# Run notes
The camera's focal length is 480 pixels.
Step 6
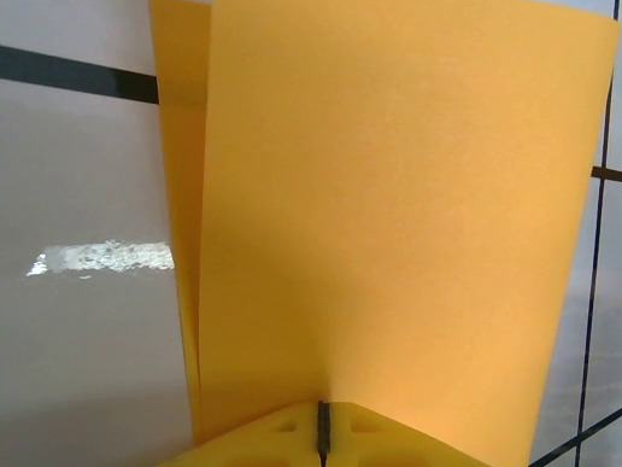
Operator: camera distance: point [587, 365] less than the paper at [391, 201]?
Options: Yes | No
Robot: No
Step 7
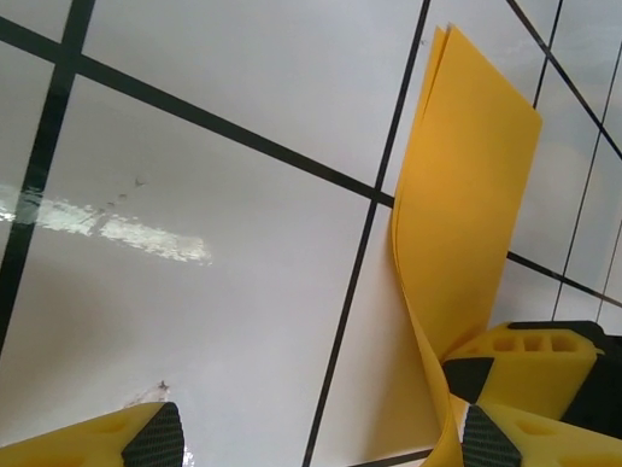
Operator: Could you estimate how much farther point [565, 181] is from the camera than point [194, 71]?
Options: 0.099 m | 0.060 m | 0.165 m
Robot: 0.165 m
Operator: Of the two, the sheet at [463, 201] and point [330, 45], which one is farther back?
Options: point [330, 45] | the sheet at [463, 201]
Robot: the sheet at [463, 201]
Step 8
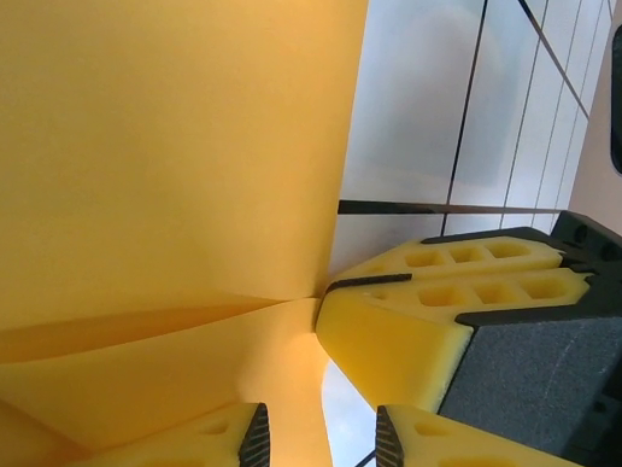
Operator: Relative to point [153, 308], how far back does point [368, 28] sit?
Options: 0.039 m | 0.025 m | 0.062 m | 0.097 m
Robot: 0.039 m
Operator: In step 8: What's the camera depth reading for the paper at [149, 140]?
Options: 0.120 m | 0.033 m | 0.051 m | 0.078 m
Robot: 0.078 m
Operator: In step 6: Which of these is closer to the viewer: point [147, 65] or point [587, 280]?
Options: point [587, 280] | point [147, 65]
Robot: point [147, 65]
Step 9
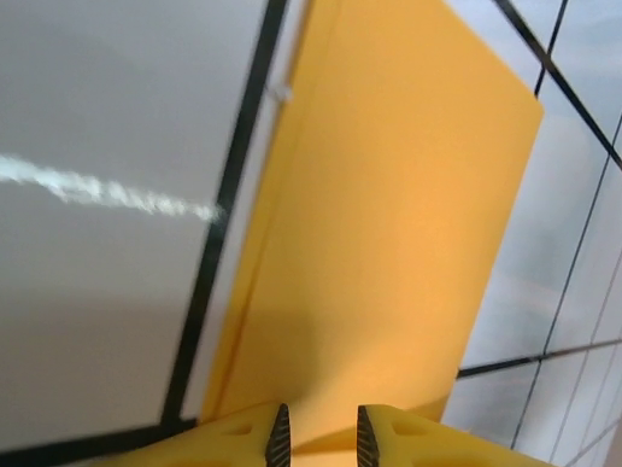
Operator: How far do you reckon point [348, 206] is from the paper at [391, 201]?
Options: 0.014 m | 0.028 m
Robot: 0.014 m
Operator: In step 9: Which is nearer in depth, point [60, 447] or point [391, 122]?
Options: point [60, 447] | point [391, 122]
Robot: point [60, 447]
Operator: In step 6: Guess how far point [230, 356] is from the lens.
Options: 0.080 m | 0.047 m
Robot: 0.080 m
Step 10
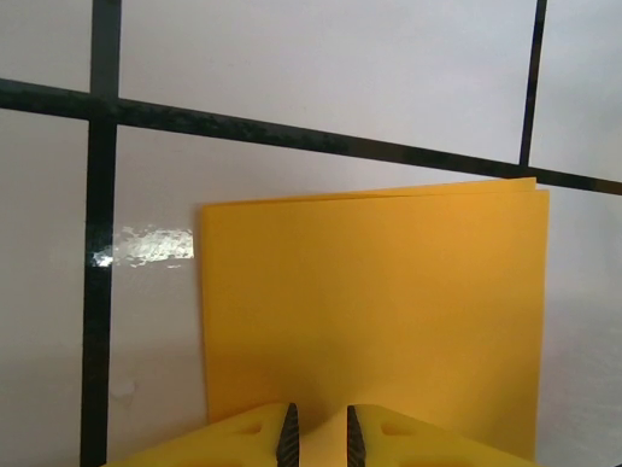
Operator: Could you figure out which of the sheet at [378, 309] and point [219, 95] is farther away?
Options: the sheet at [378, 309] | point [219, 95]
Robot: the sheet at [378, 309]
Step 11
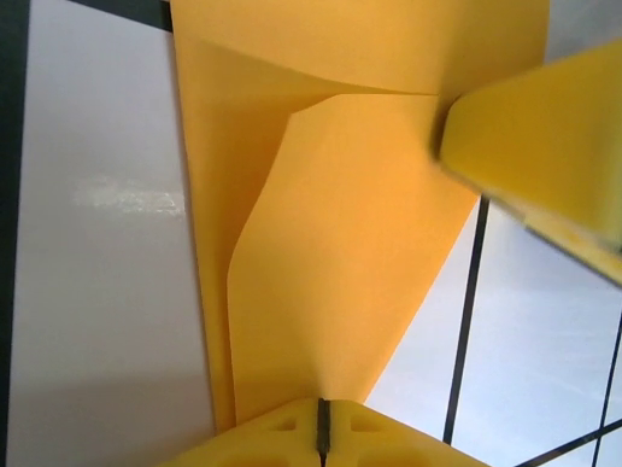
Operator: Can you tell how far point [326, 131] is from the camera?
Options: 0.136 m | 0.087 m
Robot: 0.087 m
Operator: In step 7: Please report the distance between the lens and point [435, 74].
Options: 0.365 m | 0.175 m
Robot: 0.175 m
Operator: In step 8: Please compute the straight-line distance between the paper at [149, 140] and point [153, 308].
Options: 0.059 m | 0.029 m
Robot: 0.029 m
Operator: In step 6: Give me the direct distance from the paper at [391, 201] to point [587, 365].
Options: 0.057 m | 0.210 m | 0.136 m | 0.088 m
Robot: 0.136 m
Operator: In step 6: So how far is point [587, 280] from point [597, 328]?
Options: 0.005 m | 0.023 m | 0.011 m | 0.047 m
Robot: 0.023 m
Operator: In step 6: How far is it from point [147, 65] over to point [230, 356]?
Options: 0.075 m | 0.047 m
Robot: 0.047 m
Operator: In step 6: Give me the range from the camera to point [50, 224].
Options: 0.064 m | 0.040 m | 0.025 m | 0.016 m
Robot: 0.064 m
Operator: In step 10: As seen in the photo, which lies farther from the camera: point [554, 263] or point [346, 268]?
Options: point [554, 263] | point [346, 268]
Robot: point [554, 263]
